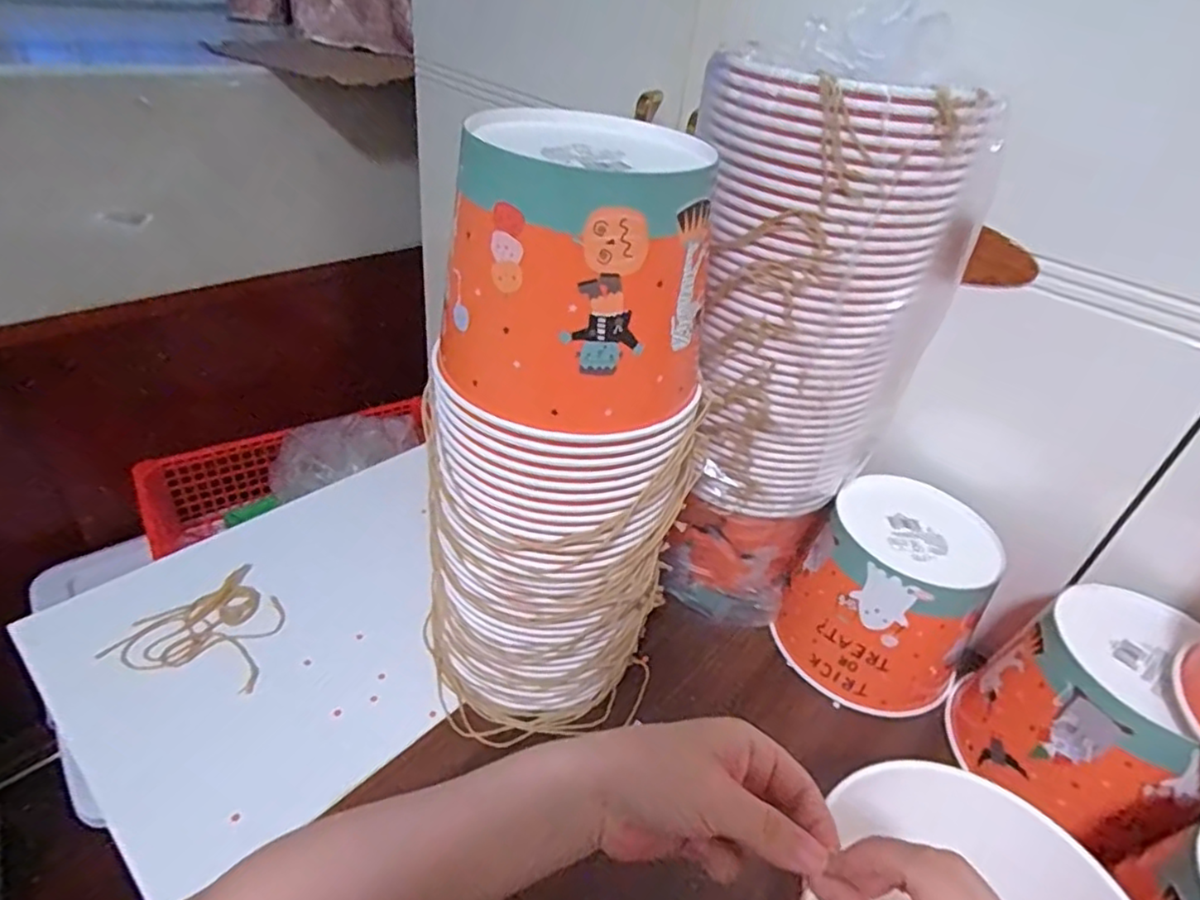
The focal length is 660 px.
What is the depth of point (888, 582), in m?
0.492
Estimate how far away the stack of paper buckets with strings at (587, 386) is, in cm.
42.9
